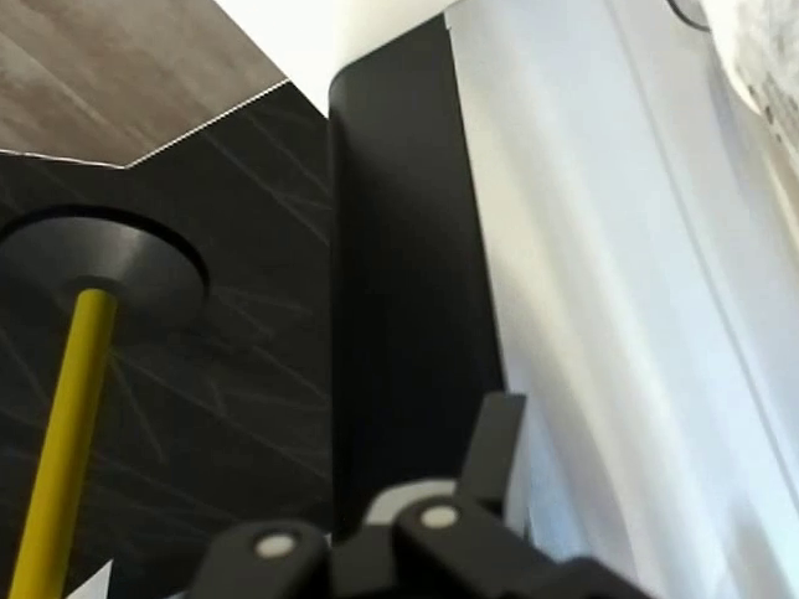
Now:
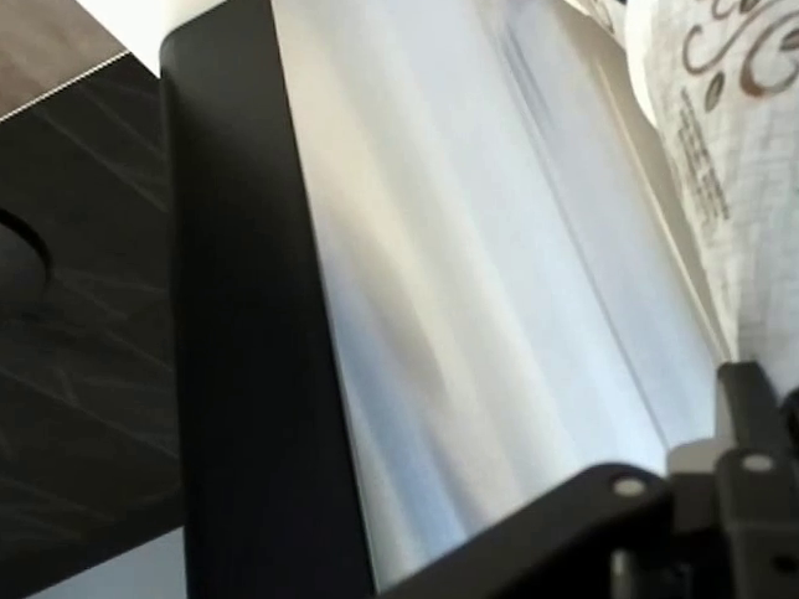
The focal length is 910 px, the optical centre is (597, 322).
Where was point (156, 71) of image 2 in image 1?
[323, 107]
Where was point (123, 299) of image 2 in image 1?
[273, 317]
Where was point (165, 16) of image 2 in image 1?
[336, 52]
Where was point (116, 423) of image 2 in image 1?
[260, 435]
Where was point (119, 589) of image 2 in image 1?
hidden
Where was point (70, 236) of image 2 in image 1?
[228, 255]
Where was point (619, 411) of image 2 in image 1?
out of view
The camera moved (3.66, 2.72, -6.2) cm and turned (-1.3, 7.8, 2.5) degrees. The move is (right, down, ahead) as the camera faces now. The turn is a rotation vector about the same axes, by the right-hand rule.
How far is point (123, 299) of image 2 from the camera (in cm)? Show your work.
Same point in image 1: (273, 317)
Lens distortion: small
Corrected for the turn = (273, 317) rotated by (1.3, -7.8, -2.5) degrees = (125, 313)
Disparity in y = 313 - 299 = 14 px
Pixels from centre = 313 - 322 = -9 px
Depth = (focal length * move down - pixels from centre * move ahead) / disparity = (910 * 2.72 - (-9) * (-6.2)) / 14 = (2475.2 - 55.8) / 14 = 2419.4 / 14 = 172.8 cm
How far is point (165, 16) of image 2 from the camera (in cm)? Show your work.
Same point in image 1: (336, 52)
Lens distortion: small
Corrected for the turn = (336, 52) rotated by (1.3, -7.8, -2.5) degrees = (180, 30)
Disparity in x = 180 - 165 = 15 px
Pixels from centre = 180 - 597 = -417 px
Depth = (focal length * move right - pixels from centre * move ahead) / disparity = (910 * 3.66 - (-417) * (-6.2)) / 15 = (3330.6 - 2585.4) / 15 = 745.2 / 15 = 49.7 cm
